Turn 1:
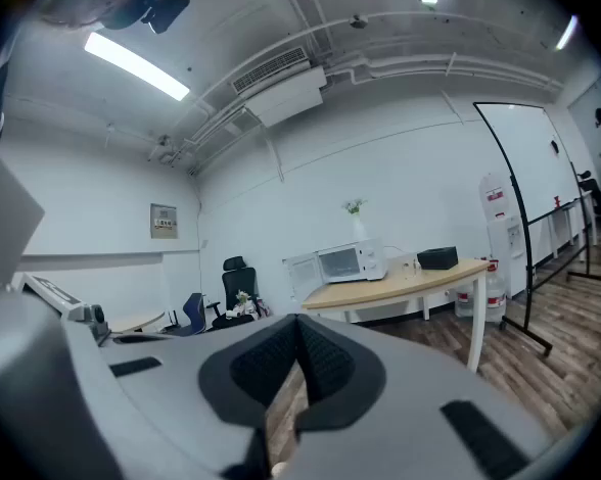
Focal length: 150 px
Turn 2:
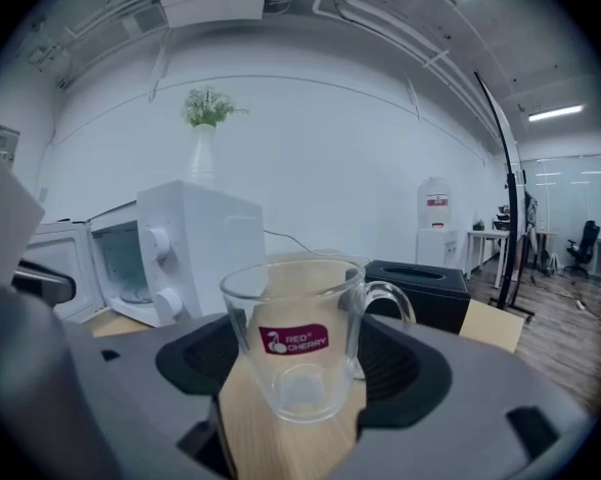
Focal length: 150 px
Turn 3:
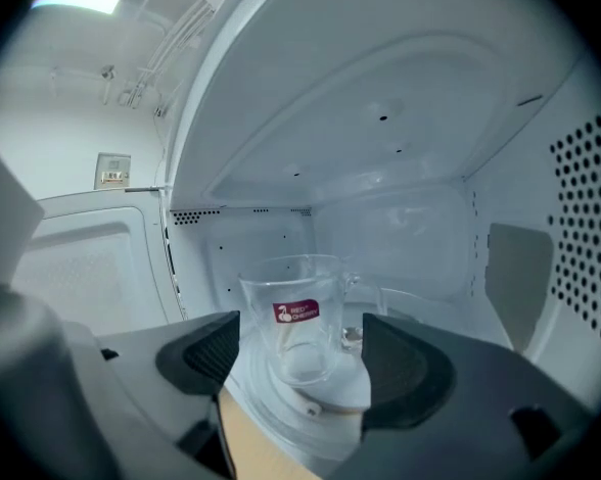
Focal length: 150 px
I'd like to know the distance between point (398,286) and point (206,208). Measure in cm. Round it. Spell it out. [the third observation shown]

Thirty-two centimetres

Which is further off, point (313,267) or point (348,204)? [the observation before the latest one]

Point (348,204)

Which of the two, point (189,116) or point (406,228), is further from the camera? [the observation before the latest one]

Point (406,228)

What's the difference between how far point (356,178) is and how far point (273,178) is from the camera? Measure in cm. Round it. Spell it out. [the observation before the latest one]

Sixteen centimetres

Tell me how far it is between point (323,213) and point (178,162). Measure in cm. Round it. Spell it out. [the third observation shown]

Twenty-eight centimetres

